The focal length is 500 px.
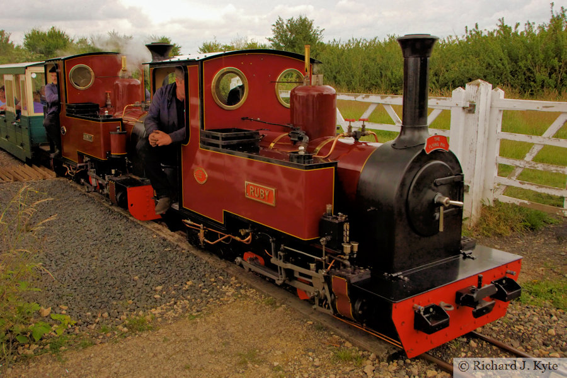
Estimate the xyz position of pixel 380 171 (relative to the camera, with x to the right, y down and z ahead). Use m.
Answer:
(0.71, -0.13, 3.65)

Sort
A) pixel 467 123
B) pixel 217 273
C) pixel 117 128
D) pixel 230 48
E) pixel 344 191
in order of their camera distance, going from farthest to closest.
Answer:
pixel 230 48, pixel 117 128, pixel 467 123, pixel 217 273, pixel 344 191

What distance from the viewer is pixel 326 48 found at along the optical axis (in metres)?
22.7

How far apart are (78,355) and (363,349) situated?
6.94 feet

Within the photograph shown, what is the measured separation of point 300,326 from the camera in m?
4.12

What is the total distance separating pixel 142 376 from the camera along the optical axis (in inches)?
136

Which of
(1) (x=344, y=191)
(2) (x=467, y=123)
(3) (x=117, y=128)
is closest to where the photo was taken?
(1) (x=344, y=191)

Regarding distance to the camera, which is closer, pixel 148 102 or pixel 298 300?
pixel 298 300

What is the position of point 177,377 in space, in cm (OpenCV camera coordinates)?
(-73, 130, 345)

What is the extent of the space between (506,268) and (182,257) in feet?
11.2

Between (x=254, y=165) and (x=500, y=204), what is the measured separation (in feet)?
12.2

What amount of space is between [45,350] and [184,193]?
228 centimetres

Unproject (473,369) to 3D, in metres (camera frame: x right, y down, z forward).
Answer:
(1.32, 1.26, 3.47)

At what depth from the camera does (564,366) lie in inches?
139

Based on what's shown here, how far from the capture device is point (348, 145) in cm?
417

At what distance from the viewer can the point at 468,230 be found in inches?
247

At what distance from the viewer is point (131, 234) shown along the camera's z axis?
649 centimetres

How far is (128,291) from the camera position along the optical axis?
4789mm

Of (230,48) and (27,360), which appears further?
(230,48)

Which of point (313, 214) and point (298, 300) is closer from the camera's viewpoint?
point (313, 214)

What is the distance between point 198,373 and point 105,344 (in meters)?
0.88

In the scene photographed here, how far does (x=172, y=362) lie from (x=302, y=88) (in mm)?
2509

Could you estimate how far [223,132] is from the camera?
16.4 ft
